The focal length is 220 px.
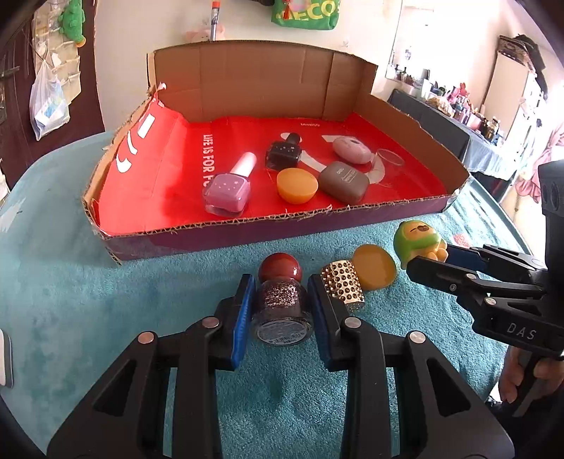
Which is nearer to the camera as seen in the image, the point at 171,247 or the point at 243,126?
the point at 171,247

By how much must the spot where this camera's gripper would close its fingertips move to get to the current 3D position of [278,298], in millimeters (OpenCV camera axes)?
(-1, -1, -32)

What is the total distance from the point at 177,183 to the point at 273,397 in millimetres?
196

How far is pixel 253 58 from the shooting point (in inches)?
9.95

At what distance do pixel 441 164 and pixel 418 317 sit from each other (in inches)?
7.66

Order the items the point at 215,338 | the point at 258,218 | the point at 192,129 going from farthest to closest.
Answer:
the point at 192,129 > the point at 258,218 > the point at 215,338

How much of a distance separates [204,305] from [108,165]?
4.86 inches

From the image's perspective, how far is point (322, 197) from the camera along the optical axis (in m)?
0.206

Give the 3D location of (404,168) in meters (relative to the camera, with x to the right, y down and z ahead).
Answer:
(0.177, -0.082, 0.268)

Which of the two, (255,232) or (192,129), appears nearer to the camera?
(255,232)

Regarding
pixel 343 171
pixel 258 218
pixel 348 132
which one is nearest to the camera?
pixel 258 218

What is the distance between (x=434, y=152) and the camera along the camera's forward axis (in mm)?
219

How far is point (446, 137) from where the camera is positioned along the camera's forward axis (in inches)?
31.68

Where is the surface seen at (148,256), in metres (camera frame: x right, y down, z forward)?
(-0.098, 0.023, 0.140)

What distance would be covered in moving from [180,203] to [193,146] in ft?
0.367

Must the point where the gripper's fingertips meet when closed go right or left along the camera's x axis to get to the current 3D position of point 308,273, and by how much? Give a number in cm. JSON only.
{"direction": "right", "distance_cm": 2.1}

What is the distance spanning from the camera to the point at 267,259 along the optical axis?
0.405 feet

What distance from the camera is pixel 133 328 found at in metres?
0.104

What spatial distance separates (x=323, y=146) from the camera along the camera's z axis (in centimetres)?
29.1

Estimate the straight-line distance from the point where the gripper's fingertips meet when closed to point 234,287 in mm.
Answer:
32

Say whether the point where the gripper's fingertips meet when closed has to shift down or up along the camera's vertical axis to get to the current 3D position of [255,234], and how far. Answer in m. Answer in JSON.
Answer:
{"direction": "up", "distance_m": 0.029}

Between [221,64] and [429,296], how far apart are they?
14.87 inches

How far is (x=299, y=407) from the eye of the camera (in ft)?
0.292

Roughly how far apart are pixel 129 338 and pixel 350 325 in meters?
0.129

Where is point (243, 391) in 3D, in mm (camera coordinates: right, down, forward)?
(-20, 91, 93)

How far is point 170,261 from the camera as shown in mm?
143

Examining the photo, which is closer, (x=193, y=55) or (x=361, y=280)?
(x=361, y=280)
